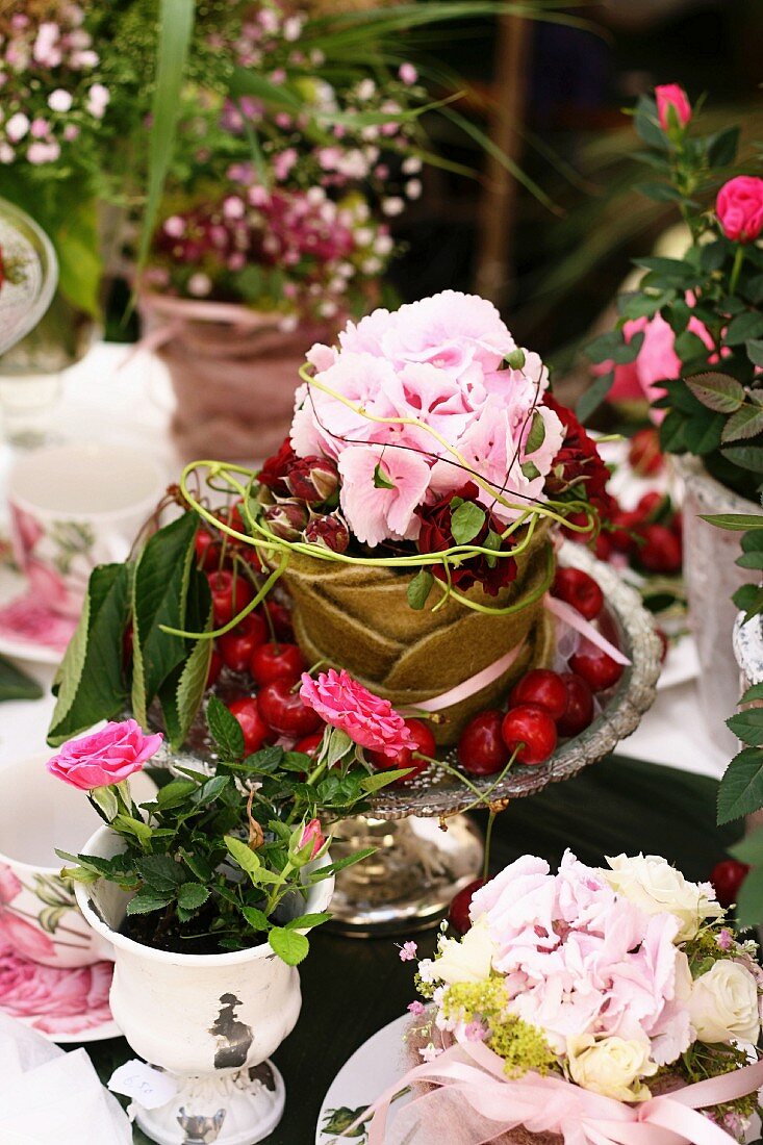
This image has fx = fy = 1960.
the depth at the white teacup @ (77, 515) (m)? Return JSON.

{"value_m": 0.912}

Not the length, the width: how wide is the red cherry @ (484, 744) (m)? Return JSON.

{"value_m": 0.025}

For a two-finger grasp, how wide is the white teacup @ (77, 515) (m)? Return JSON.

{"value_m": 0.082}

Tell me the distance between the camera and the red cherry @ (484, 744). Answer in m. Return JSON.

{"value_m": 0.731}

